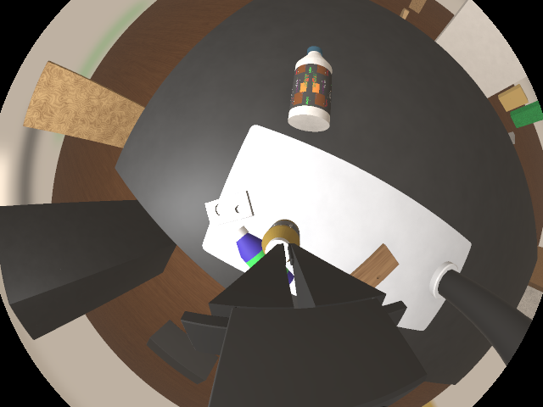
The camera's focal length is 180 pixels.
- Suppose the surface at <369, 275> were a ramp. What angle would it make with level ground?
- Around 0 degrees.
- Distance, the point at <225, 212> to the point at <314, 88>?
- Around 25 cm.
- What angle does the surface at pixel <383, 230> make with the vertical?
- Around 90 degrees.
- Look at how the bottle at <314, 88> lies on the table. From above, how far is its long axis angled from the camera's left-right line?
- Around 81 degrees.
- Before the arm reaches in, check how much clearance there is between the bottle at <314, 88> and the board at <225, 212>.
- Around 13 cm.
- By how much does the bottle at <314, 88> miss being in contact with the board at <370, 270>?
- Around 22 cm.
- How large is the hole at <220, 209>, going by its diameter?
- Around 2 cm.
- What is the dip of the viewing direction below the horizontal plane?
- Around 81 degrees.
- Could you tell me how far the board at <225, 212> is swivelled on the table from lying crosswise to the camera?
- Around 15 degrees.
